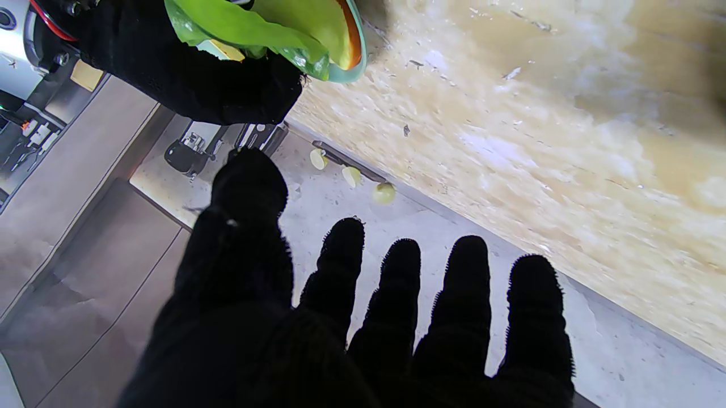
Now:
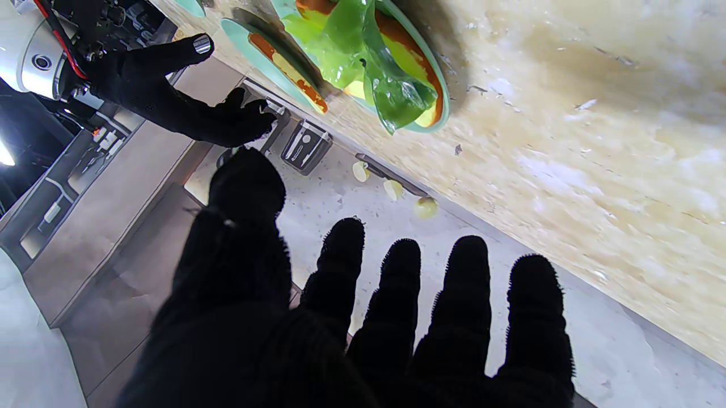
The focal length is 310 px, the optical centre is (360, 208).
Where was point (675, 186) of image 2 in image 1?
[597, 153]
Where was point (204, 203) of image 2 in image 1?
[153, 198]
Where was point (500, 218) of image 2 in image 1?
[453, 199]
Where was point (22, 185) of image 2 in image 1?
out of view
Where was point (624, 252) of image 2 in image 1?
[562, 223]
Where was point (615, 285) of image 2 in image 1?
[558, 257]
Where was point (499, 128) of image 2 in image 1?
[439, 105]
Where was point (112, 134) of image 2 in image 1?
[44, 127]
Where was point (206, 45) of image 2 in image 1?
moved
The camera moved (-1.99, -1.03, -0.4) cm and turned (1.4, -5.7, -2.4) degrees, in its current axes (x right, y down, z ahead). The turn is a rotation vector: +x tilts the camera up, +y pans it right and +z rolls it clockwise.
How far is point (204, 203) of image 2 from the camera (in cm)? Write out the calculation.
In image 1: (153, 198)
Lens distortion: small
Without the rotation = (153, 198) rotated by (-1.4, 5.7, 2.4) degrees = (195, 198)
Disparity in x = 195 - 204 = -9 px, too small to triangulate
Estimated depth ≈ 76.1 cm
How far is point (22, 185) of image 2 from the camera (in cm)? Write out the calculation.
In image 1: out of view, so can't triangulate
Estimated depth ≈ 292.4 cm
